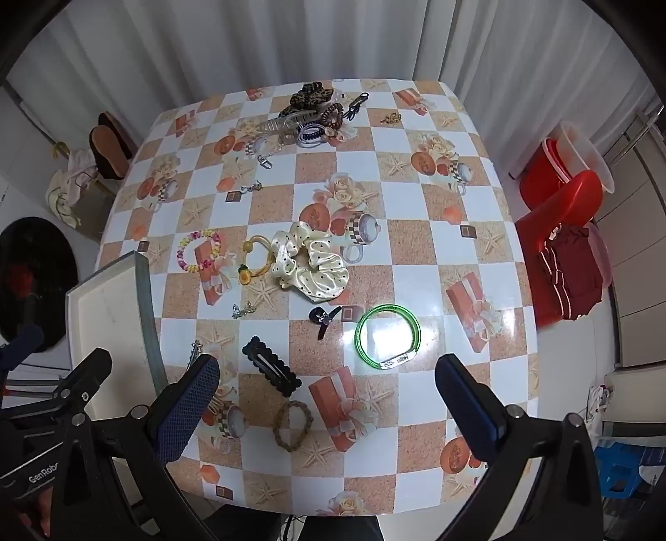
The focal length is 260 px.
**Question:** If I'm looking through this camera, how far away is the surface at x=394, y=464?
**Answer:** 24.9 cm

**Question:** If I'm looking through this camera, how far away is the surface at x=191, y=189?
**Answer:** 37.4 cm

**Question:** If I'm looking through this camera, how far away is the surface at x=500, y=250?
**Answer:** 31.0 cm

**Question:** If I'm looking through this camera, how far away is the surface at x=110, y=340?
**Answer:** 29.8 cm

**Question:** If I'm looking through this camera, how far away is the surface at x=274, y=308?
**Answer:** 31.1 cm

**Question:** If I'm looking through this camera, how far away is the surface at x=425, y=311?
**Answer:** 30.1 cm

